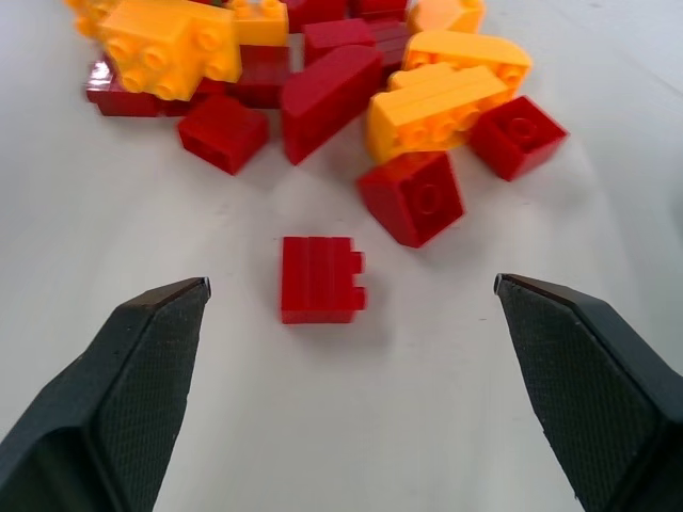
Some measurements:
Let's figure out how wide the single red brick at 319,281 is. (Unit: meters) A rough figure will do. 0.03 m
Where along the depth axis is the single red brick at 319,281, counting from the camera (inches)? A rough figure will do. 6 in
